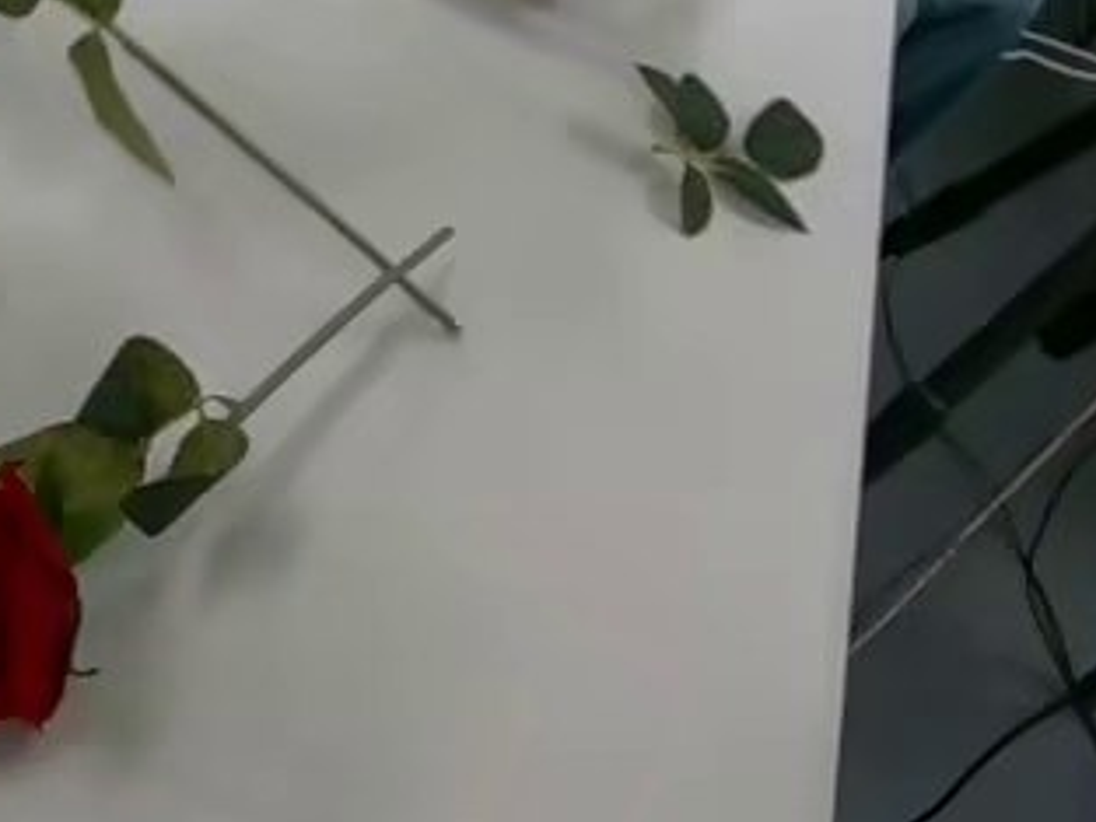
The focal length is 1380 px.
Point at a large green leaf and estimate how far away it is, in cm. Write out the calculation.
Position in the image: (82, 480)
Edge pixels: (29, 433), (124, 521)
Size in pixels = sqrt((124 - 29)^2 + (521 - 433)^2) = 129 px
Real size: about 3.9 cm
Depth = focal length * real size / size in pixels = 1380 * 3.9 / 129 = 41.7 cm
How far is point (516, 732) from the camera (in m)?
0.46
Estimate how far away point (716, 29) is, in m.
0.80
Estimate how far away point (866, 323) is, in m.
0.68
